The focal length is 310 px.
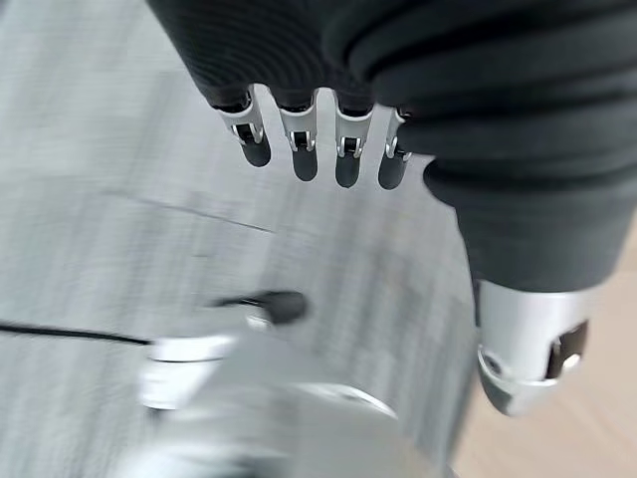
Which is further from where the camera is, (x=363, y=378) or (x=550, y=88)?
(x=363, y=378)

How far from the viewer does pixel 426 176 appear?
2.71 inches

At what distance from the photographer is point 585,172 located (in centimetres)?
4.7

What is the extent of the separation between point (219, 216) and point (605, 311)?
616mm

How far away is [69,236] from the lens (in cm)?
55.5

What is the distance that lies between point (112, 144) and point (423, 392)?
2.516 feet

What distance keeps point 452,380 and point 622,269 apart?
36.2 centimetres

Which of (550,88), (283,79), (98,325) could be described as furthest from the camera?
(98,325)

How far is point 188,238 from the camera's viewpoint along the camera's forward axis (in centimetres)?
58.5

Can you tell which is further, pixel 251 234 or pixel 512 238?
pixel 251 234

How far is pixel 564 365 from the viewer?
0.073 meters

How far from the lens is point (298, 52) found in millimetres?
69

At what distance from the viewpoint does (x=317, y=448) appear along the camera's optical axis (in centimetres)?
16.6

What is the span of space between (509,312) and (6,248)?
29.87 inches

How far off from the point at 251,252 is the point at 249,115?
0.478 m

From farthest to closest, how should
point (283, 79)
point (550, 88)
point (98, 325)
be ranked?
point (98, 325) > point (283, 79) > point (550, 88)

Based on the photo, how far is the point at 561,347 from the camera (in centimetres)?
7.0

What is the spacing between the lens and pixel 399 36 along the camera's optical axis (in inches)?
1.98

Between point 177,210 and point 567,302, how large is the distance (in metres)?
0.625

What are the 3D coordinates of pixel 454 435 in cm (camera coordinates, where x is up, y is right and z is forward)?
(-36.7, 26.3, 63.6)

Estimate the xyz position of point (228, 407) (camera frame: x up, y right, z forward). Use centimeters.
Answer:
(-9.3, -5.9, 19.0)

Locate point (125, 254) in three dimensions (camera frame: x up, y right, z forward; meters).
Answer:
(0.003, -0.361, 0.566)
